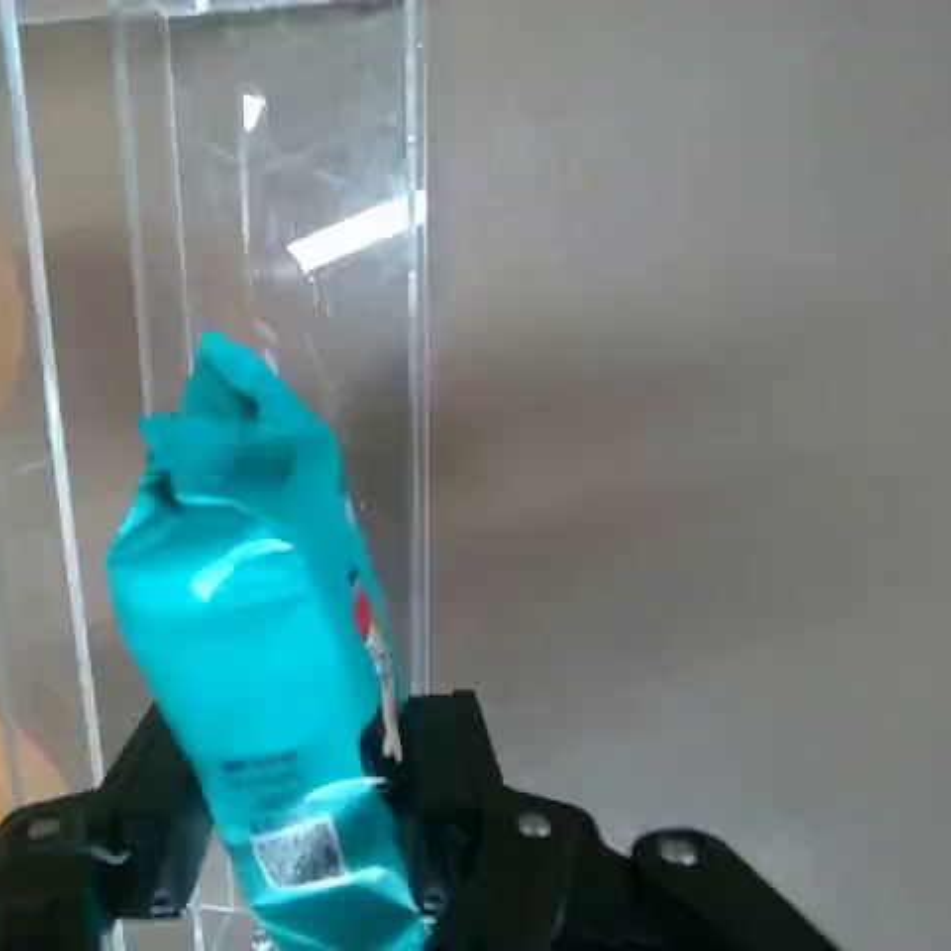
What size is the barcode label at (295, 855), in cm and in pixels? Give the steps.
Real size ≈ 1.2 cm
Edge pixels: (261, 864), (339, 845)
Size in the image = sqrt((339 - 261)^2 + (864 - 845)^2) = 80 px
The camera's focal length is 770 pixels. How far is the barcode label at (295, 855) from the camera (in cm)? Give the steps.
Distance from the camera = focal length * real size / size in the image = 770 * 1.2 / 80 = 11.6 cm
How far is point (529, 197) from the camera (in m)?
0.21
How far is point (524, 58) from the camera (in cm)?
20.2
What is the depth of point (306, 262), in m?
0.22
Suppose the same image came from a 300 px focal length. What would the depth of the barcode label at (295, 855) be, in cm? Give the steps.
Distance from the camera = focal length * real size / size in the image = 300 * 1.2 / 80 = 4.5 cm
